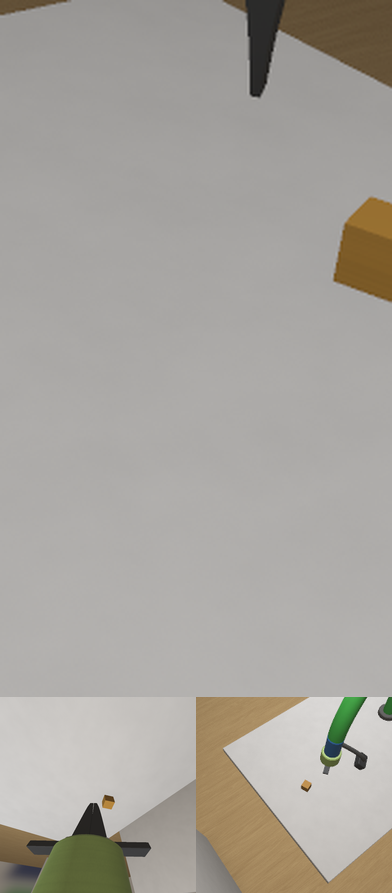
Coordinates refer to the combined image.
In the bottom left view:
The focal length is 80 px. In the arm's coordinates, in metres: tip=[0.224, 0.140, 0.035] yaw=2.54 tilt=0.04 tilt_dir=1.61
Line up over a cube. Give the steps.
Cube: at (108, 802)
Going straight down, the gripper lands at: (94, 782)
Offset right in the picture ≈ 0.040 m
Offset up in the picture ≈ -0.049 m
Picture right, in the arm's axes = (cos(yaw), sin(yaw)) = (cos(2.54), sin(2.54)) = (-0.824, 0.566)
Picture up, in the arm's axes = (-sin(yaw), cos(yaw)) = (-0.566, -0.824)
Move = offset right × picture right + offset up × picture up = 0.040 × (-0.824, 0.566) + (-0.049) × (-0.566, -0.824) = (-0.005, 0.063) m
New position = tip + move = (0.224, 0.140) + (-0.005, 0.063) = (0.219, 0.203) m
Length of the move = √((-0.005)² + 0.063²) = 0.063 m
Lined up before the move (within 0.02 m)? 0.063 ≥ 0.02, so no
